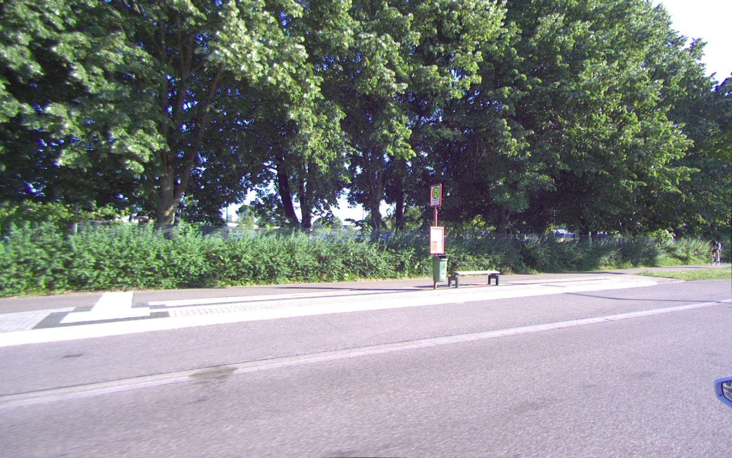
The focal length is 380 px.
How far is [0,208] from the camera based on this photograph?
9.82 meters

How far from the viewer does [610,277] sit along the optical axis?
48.2ft

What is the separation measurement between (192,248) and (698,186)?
27.4 m

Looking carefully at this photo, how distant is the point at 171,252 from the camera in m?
10.3

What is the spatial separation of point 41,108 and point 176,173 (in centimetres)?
584

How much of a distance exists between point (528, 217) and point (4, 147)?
27.2 metres

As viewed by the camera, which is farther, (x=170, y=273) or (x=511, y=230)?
(x=511, y=230)

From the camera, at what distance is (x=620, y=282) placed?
13.8m

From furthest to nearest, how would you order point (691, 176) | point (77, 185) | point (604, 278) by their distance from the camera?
point (691, 176), point (604, 278), point (77, 185)

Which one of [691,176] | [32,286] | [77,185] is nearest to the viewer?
[32,286]

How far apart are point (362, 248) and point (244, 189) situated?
17.1ft

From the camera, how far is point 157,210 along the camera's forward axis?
13.2 m

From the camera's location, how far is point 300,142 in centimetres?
1187

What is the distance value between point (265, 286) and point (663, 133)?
16.1 m

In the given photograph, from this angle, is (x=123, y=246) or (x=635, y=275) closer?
(x=123, y=246)

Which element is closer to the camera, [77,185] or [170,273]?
[170,273]

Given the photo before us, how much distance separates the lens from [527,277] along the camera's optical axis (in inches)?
569

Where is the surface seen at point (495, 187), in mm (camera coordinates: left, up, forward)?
(-5393, 1821, 16016)

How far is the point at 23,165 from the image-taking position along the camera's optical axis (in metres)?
11.2

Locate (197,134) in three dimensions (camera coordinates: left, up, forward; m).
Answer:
(6.08, 3.32, 13.30)

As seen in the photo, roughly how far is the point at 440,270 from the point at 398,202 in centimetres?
1209

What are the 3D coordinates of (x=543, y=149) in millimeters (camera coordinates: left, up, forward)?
(-7263, 3285, 15620)

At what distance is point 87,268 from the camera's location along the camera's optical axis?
9.49 m
